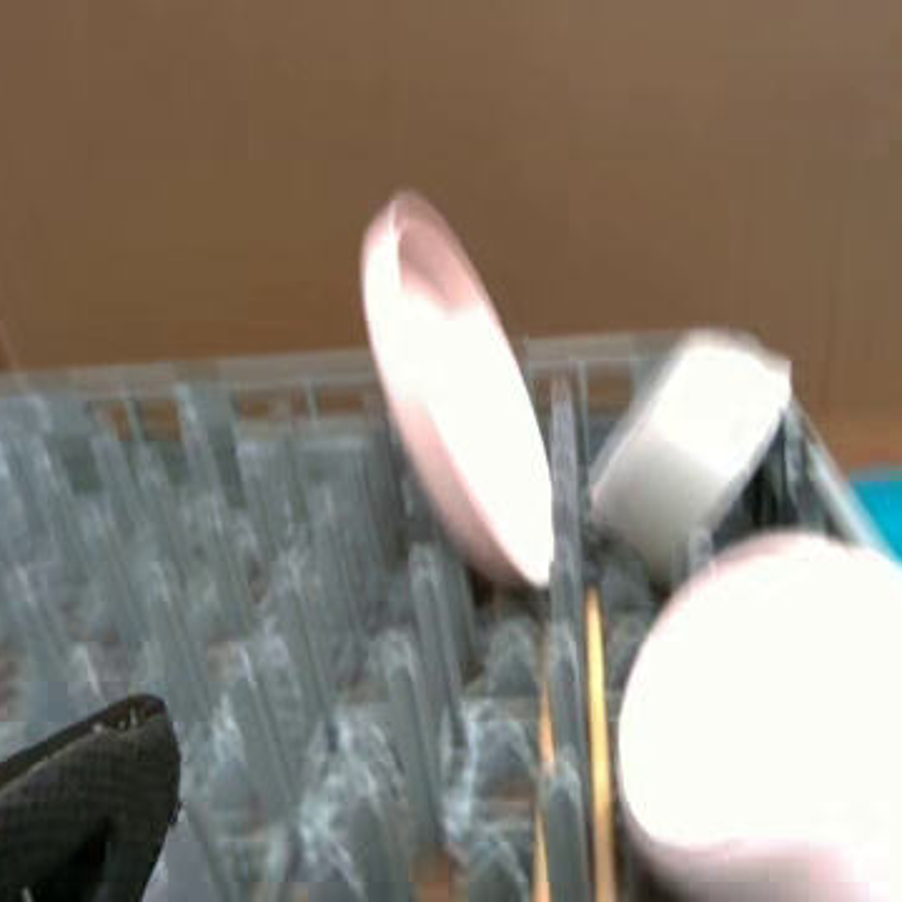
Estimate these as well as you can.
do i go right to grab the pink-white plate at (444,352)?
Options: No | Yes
No
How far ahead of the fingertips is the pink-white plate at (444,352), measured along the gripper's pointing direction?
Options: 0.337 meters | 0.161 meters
0.337 meters
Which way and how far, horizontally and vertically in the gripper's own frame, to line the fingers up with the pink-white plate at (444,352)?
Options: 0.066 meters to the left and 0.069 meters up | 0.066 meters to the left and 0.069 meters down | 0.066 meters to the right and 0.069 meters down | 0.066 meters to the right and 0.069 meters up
0.066 meters to the left and 0.069 meters down
